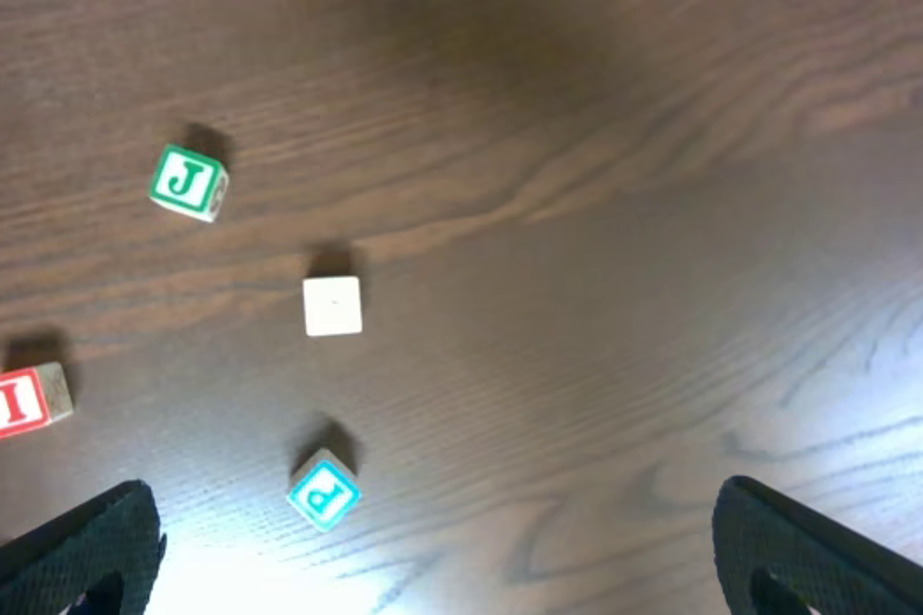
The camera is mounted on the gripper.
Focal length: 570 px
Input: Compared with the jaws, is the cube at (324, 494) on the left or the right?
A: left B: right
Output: A: left
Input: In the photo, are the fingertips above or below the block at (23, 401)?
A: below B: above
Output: A: below
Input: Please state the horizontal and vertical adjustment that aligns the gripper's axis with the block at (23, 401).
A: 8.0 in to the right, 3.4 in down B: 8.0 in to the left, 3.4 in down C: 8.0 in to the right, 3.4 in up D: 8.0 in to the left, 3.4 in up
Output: B: 8.0 in to the left, 3.4 in down
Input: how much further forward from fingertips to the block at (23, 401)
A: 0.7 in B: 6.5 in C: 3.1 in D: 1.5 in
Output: B: 6.5 in
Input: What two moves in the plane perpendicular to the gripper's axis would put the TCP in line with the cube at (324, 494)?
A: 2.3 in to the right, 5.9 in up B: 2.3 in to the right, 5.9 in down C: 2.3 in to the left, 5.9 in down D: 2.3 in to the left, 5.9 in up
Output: C: 2.3 in to the left, 5.9 in down
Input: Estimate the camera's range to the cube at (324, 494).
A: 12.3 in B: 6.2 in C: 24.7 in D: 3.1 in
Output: A: 12.3 in
